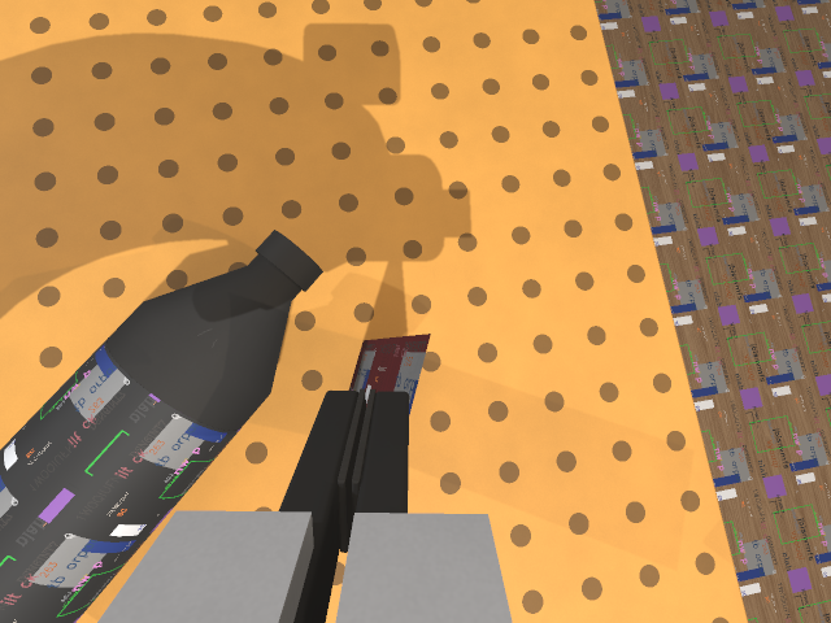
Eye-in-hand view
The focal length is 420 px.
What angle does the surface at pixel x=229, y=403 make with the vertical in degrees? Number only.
35
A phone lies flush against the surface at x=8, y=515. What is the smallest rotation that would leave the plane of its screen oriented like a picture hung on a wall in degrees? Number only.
86
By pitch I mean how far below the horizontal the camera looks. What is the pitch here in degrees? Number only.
80
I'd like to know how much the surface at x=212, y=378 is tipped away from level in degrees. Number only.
33
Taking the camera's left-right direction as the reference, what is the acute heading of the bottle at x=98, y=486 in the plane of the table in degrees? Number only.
51
